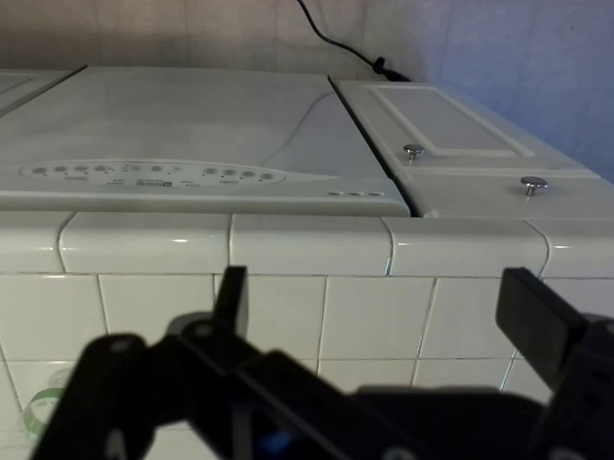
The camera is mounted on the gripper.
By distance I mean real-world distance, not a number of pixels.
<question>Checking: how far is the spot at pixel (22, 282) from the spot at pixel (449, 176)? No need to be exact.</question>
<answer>roughly 20in</answer>
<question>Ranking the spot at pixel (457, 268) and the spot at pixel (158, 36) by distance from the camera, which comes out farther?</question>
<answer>the spot at pixel (158, 36)</answer>
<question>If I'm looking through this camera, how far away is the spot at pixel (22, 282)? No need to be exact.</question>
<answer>roughly 17in</answer>
